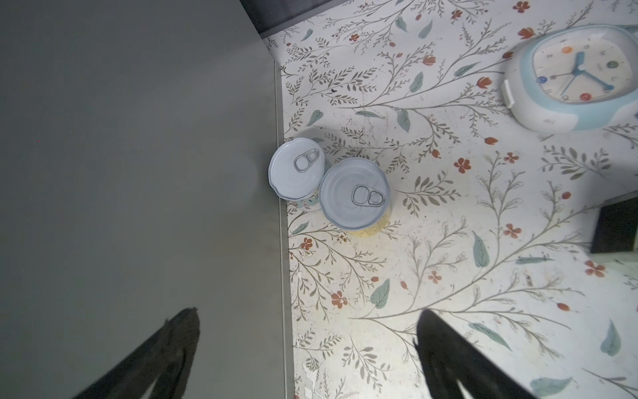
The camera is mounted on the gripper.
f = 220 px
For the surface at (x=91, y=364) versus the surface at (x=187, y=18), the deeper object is the surface at (x=187, y=18).
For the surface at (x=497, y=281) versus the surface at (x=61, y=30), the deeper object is the surface at (x=497, y=281).
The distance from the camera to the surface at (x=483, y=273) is 0.228 metres.
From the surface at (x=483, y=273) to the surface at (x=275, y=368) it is 0.237 metres.
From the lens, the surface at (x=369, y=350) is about 0.245 metres away.
